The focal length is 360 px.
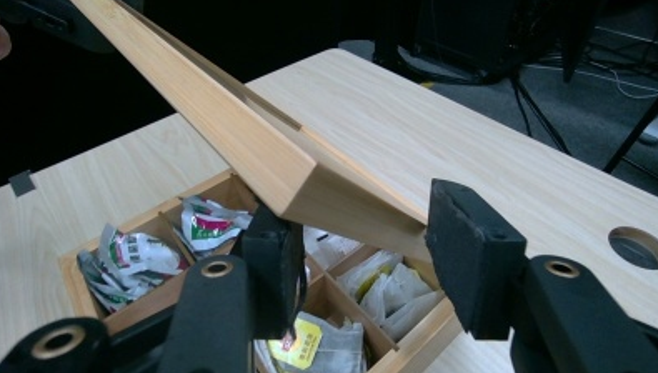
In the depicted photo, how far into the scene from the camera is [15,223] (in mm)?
413

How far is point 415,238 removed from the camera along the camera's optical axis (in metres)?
0.124

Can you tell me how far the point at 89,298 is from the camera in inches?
10.11

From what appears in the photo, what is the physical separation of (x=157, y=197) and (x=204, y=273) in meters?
0.402

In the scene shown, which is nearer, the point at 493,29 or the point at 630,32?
the point at 493,29

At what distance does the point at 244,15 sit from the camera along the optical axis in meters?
1.102

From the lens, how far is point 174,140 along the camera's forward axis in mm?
507

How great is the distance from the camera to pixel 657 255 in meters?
0.342

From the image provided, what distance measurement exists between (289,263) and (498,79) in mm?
1899

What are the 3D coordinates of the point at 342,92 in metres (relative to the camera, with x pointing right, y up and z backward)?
(0.021, 0.149, -0.570)

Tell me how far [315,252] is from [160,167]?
287 millimetres

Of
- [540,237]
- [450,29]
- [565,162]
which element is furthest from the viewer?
[450,29]

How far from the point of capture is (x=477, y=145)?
1.518ft

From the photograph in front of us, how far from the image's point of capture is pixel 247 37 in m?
1.146

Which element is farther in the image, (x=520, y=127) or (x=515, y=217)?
(x=520, y=127)

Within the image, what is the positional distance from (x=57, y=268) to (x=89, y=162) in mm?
171

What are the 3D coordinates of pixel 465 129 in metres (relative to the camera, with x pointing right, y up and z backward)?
(0.186, 0.078, -0.488)

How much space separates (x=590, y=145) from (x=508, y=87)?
1.557 feet

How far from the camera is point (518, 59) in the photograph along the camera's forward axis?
5.512 feet

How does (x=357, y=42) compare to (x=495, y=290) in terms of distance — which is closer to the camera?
(x=495, y=290)

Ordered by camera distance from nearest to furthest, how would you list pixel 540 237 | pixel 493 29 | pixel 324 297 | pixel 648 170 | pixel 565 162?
pixel 324 297
pixel 540 237
pixel 565 162
pixel 648 170
pixel 493 29

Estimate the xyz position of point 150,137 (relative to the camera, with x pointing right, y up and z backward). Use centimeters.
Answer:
(-25.2, 7.0, -51.4)

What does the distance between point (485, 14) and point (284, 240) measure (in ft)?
5.739
